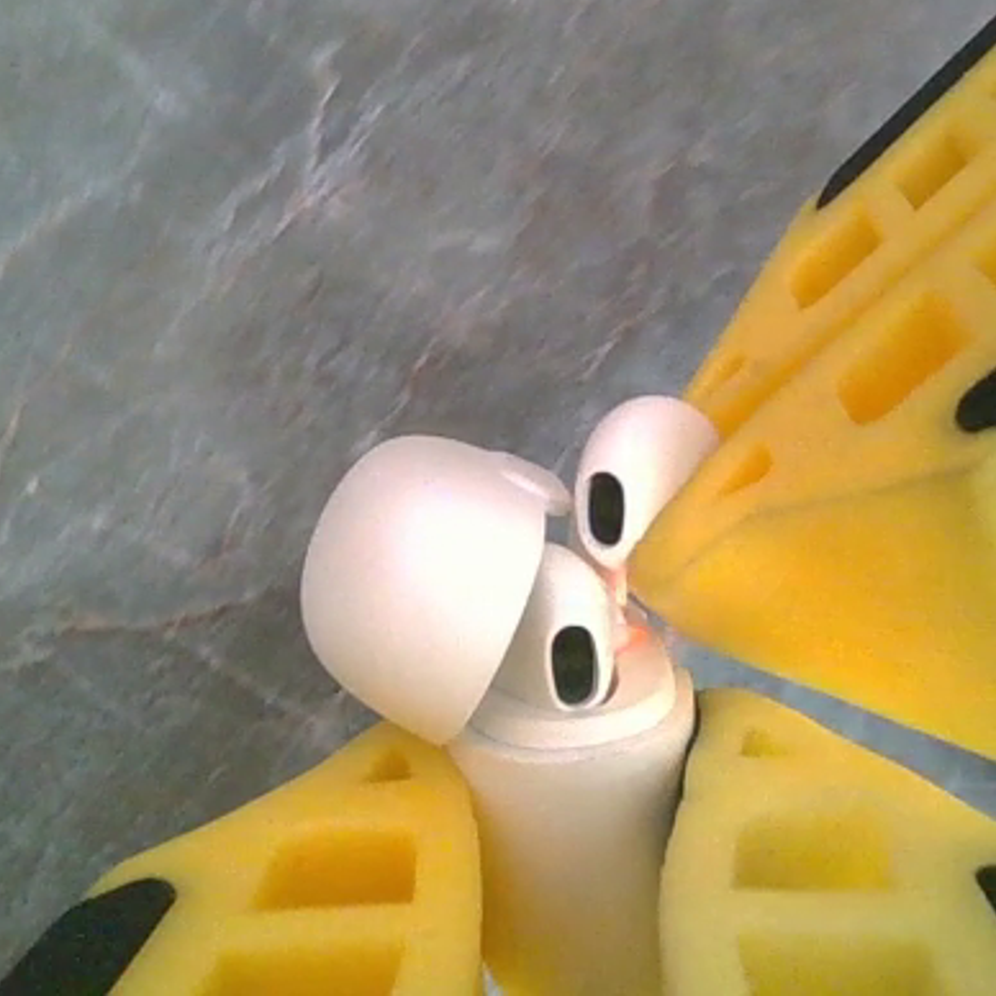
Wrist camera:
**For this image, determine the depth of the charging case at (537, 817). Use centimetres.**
7.6cm

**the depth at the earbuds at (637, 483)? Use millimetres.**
84mm

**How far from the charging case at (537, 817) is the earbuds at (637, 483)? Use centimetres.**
2.7cm

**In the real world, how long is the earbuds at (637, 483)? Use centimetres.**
1.5cm

